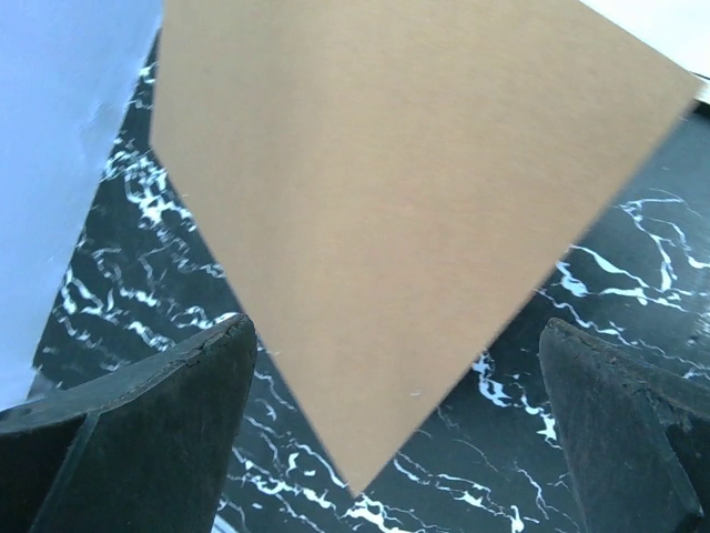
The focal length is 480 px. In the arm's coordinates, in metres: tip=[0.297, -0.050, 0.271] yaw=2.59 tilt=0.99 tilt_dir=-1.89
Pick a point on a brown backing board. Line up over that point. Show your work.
Brown backing board: pixel (401, 139)
Spot straight below the gripper: (452, 320)
Error right in the picture ≈ -0.023 m
Error up in the picture ≈ 0.085 m
Picture right, in the arm's axes = (cos(yaw), sin(yaw)) = (cos(2.59), sin(2.59)) = (-0.852, 0.524)
Picture up, in the arm's axes = (-sin(yaw), cos(yaw)) = (-0.524, -0.852)
Move = error right · picture right + error up · picture up = -0.023 · (-0.852, 0.524) + 0.085 · (-0.524, -0.852) = (-0.025, -0.084) m
Target = tip + move = (0.297, -0.050) + (-0.025, -0.084) = (0.272, -0.134) m
Distance to move = √((-0.025)² + (-0.084)²) = 0.088 m
Lined up before moving (within 0.02 m)? 0.088 ≥ 0.02, so no
